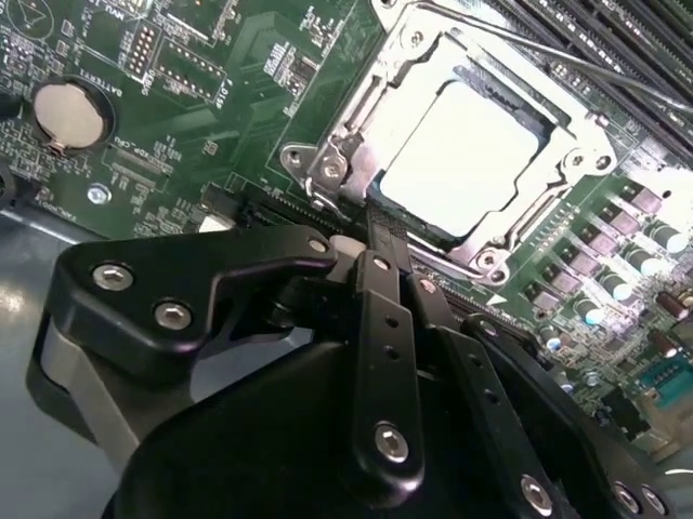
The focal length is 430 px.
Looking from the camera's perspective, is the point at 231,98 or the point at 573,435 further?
the point at 231,98

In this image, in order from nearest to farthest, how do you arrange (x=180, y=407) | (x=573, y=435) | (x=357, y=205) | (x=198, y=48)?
(x=180, y=407)
(x=573, y=435)
(x=198, y=48)
(x=357, y=205)

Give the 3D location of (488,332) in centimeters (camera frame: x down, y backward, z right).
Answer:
(2.1, -12.1, 4.1)

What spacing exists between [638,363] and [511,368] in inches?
5.62

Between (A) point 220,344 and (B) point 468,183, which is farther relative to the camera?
(B) point 468,183

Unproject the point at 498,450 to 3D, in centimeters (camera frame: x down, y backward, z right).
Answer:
(3.3, -7.2, 2.6)

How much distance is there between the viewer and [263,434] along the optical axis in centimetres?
6.5

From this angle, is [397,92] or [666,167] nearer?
[397,92]

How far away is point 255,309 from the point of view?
0.357ft

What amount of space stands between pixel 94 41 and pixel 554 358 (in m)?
0.222

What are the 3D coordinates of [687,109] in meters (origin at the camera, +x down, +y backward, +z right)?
(-0.049, -0.143, 0.115)

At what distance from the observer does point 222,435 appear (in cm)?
6.2

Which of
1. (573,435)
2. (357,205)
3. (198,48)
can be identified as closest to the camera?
(573,435)

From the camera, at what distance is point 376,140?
140mm

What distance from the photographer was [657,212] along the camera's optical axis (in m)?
0.165

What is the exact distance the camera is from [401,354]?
0.285 feet

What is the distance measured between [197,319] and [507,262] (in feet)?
0.444

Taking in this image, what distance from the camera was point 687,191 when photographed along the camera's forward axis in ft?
0.530

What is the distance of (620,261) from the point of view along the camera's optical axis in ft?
0.576

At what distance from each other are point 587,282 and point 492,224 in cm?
5.9

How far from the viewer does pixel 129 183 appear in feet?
0.493

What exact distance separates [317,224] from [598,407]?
181mm
